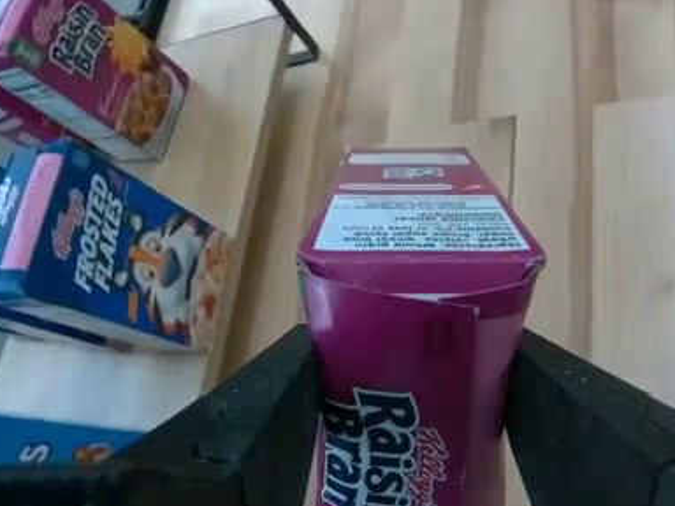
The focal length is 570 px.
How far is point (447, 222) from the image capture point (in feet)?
0.349

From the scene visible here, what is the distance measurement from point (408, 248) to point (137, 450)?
5.1 cm

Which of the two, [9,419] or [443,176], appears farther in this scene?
[9,419]

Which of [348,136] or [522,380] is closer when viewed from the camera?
[522,380]

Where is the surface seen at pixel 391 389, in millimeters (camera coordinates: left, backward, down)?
(-9, -93, 22)

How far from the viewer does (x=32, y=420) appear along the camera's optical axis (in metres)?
0.251

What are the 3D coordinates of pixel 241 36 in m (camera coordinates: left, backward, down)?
(0.071, -0.426, -0.162)

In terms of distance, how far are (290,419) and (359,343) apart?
1.8 centimetres

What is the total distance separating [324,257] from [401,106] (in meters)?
0.315

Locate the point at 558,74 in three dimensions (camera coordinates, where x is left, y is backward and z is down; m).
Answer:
(-0.134, -0.338, -0.108)

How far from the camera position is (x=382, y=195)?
0.409 feet

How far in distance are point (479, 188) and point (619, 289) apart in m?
0.190

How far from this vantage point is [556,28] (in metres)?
0.351

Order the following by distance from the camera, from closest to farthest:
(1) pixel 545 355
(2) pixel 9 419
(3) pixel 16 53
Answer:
1. (1) pixel 545 355
2. (2) pixel 9 419
3. (3) pixel 16 53

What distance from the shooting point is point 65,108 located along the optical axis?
0.365m

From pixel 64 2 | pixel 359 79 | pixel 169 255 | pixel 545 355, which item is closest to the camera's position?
pixel 545 355

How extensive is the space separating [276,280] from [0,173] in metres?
0.169

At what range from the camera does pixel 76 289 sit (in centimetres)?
25.4

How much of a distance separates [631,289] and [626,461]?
0.241 metres

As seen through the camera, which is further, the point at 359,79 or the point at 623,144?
the point at 359,79

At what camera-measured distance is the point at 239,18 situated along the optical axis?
0.515 metres

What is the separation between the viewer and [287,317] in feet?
1.209

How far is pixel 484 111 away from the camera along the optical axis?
1.163 feet
